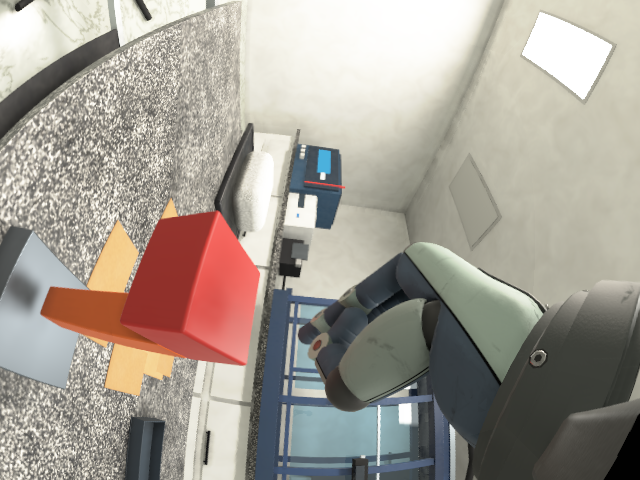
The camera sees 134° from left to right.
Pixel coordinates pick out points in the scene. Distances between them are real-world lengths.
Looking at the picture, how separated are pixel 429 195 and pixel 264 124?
2.98 m

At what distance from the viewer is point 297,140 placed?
3563mm

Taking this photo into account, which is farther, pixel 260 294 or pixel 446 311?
pixel 260 294

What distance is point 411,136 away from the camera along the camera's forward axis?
13.179 ft

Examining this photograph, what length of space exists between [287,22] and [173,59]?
129.20 inches

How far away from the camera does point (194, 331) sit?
0.09 metres

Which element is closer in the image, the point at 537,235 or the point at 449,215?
the point at 537,235

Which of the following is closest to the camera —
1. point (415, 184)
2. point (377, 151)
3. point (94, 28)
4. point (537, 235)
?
point (94, 28)

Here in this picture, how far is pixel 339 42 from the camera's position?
9.493 ft

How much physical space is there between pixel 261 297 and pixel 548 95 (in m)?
3.35

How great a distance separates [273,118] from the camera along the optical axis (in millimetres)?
3887

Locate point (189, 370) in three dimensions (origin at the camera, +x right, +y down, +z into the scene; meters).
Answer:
(-0.423, 0.423, 0.749)

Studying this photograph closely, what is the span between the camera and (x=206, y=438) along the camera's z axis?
1516mm

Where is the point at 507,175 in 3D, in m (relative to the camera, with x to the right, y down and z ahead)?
(2.059, -0.708, 2.466)

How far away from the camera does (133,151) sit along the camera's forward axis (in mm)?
376

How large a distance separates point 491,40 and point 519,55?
725 millimetres

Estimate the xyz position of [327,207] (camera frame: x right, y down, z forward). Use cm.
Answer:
(8.5, -36.8, 309.0)

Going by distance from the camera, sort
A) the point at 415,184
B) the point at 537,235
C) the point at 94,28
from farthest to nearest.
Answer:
1. the point at 415,184
2. the point at 537,235
3. the point at 94,28

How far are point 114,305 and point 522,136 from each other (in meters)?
3.26

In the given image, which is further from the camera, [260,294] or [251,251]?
[251,251]

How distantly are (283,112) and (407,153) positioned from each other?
83.96 inches

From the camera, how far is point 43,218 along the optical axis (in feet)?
0.65

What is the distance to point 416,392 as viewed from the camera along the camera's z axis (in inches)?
89.61
